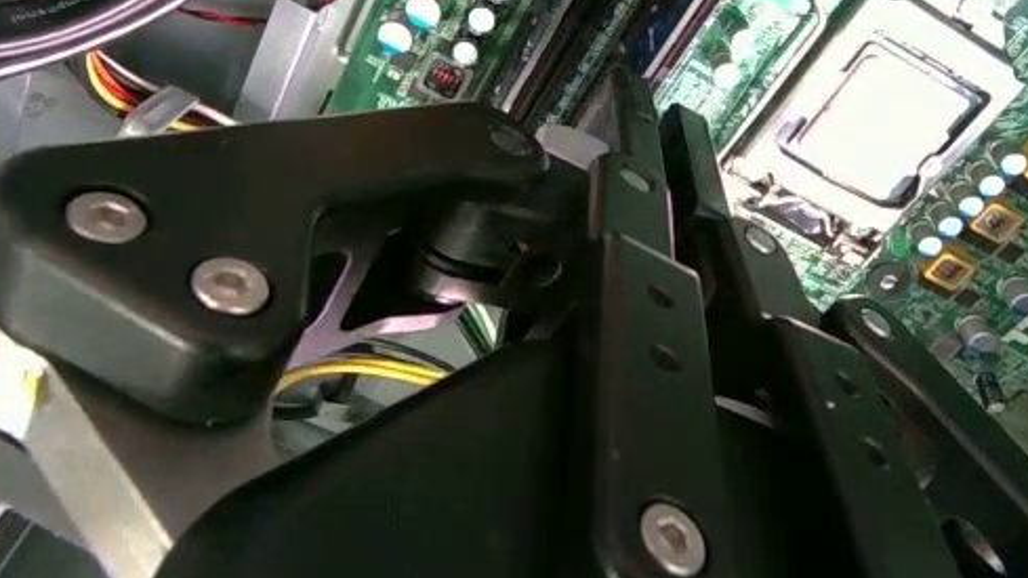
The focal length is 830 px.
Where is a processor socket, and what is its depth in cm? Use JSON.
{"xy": [896, 87], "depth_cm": 19.6}
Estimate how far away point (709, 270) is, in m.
0.121
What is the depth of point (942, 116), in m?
0.200
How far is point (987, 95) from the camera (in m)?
0.196
